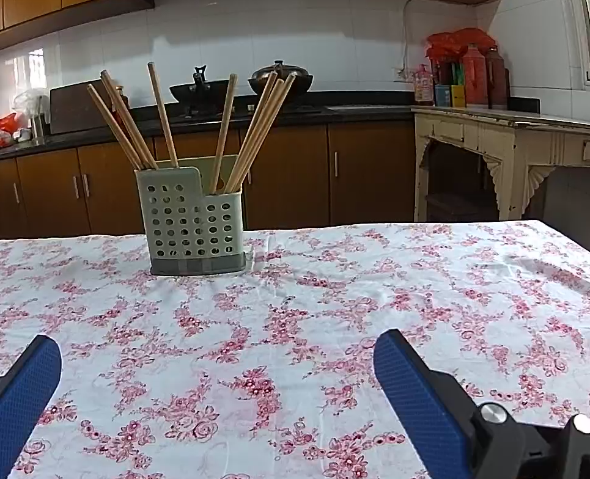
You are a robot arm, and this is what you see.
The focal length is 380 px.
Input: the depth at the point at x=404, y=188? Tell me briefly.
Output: It's 1.71 m away.
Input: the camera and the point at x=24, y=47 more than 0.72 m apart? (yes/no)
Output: yes
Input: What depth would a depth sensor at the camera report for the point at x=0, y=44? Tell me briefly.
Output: The camera is 1.60 m from the point at x=0, y=44.
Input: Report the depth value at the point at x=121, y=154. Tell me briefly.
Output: Roughly 1.53 m.
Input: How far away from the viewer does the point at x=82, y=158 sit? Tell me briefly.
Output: That's 1.51 m.
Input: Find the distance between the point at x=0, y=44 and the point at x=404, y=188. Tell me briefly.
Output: 2.53 m or so.
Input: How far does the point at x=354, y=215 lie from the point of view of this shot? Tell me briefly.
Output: 1.73 m or so.
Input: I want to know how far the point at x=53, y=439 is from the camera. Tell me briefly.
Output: Approximately 0.21 m.
